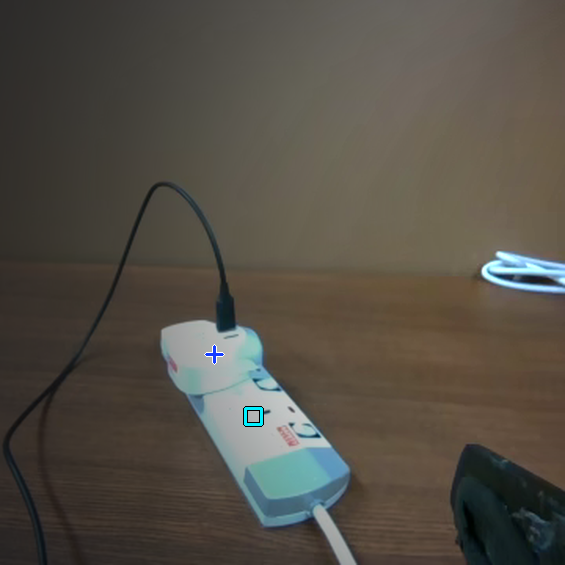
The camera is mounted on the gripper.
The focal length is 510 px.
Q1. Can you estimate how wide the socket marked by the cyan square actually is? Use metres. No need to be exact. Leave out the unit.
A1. 0.07

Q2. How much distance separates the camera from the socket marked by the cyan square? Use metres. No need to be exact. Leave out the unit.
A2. 0.35

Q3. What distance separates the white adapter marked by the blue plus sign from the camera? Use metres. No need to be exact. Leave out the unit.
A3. 0.37

